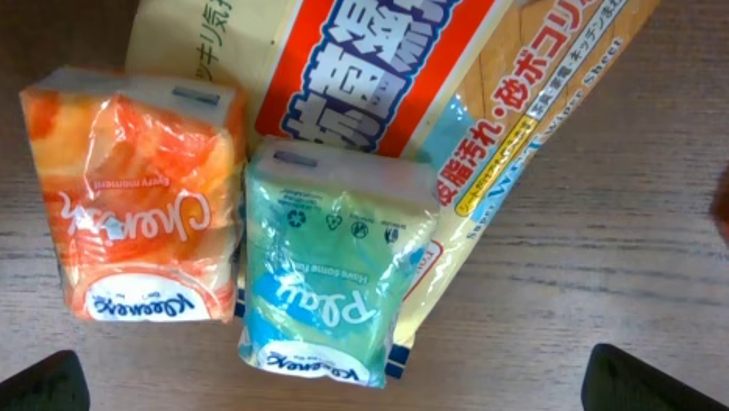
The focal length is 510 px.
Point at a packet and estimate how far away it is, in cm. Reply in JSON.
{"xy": [135, 135], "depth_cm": 12.9}
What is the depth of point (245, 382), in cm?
23.3
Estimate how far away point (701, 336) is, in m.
0.208
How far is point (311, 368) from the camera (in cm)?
15.9
